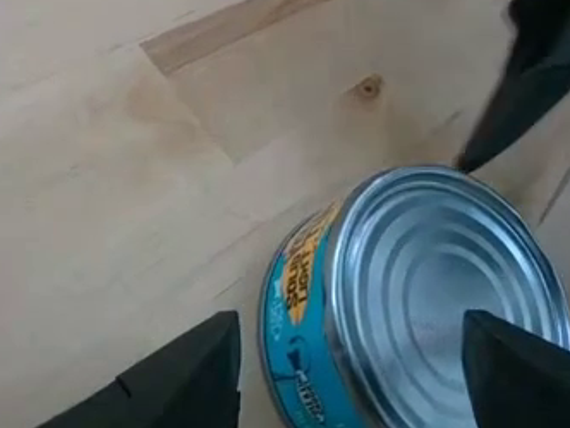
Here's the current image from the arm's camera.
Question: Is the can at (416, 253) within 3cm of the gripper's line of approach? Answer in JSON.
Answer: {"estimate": true}

